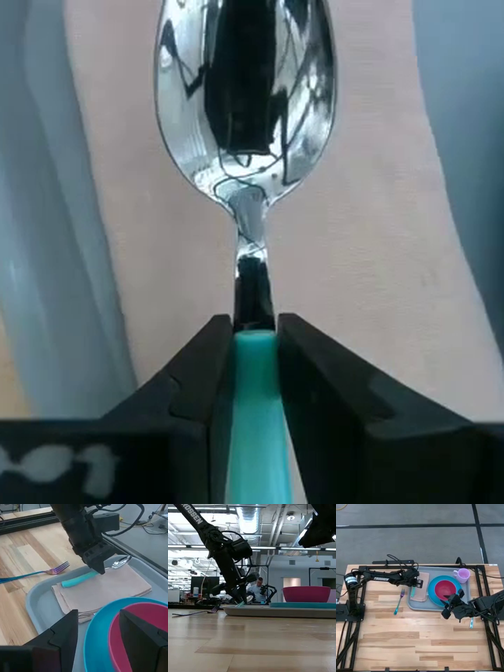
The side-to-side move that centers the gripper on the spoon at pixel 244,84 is 0.5cm to the left.
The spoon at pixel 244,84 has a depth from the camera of 9.6cm.
